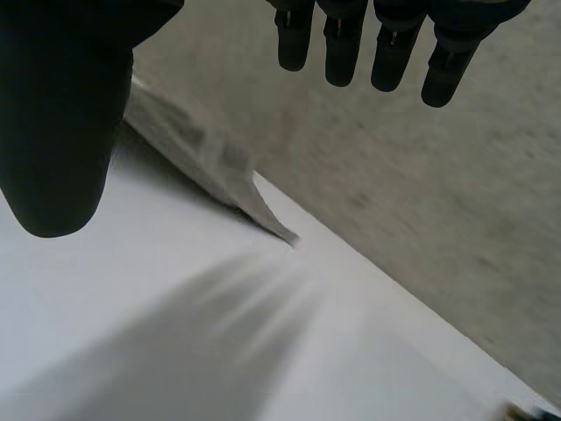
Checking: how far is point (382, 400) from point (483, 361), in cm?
approx 29.7 cm
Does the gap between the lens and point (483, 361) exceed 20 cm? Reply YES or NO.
YES
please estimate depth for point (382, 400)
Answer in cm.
Looks like 27.4 cm.
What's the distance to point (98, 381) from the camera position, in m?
Point (98, 381) sits about 0.178 m away.
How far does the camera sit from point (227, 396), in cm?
I'd say 20.7 cm.
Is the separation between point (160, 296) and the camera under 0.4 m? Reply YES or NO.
YES
